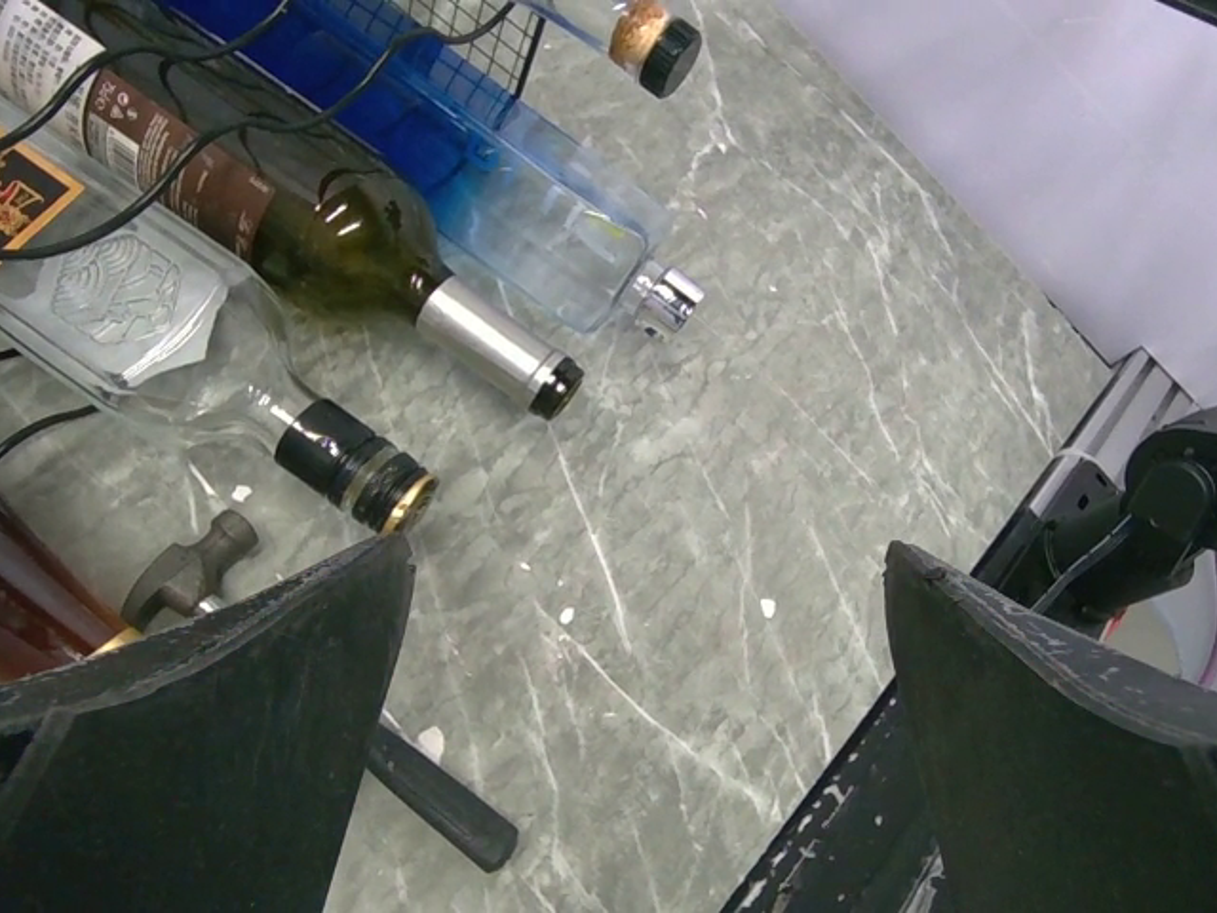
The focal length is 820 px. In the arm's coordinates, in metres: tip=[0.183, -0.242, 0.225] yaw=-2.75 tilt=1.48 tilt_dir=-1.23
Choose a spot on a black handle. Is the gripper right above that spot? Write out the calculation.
Black handle: at (426, 788)
Spot straight below the gripper: (421, 778)
Error right in the picture ≈ 0.003 m
Error up in the picture ≈ -0.003 m
Picture right, in the arm's axes = (cos(yaw), sin(yaw)) = (cos(-2.75), sin(-2.75)) = (-0.924, -0.382)
Picture up, in the arm's axes = (-sin(yaw), cos(yaw)) = (0.382, -0.924)
Move = error right × picture right + error up × picture up = 0.003 × (-0.924, -0.382) + (-0.003) × (0.382, -0.924) = (-0.004, 0.002) m
Goal = tip + move = (0.183, -0.242) + (-0.004, 0.002) = (0.179, -0.240) m
Distance to move = √((-0.004)² + 0.002²) = 0.004 m
Lined up (within 0.02 m)? 0.004 < 0.02, so yes
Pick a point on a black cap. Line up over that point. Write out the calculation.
Black cap: at (560, 388)
Spot straight below the gripper: (421, 778)
Error right in the picture ≈ 0.019 m
Error up in the picture ≈ 0.144 m
Picture right, in the arm's axes = (cos(yaw), sin(yaw)) = (cos(-2.75), sin(-2.75)) = (-0.924, -0.382)
Picture up, in the arm's axes = (-sin(yaw), cos(yaw)) = (0.382, -0.924)
Move = error right × picture right + error up × picture up = 0.019 × (-0.924, -0.382) + 0.144 × (0.382, -0.924) = (0.037, -0.140) m
Goal = tip + move = (0.183, -0.242) + (0.037, -0.140) = (0.220, -0.382) m
Distance to move = √(0.037² + (-0.140)²) = 0.145 m
Lined up already (within 0.02 m)? 0.145 ≥ 0.02, so no
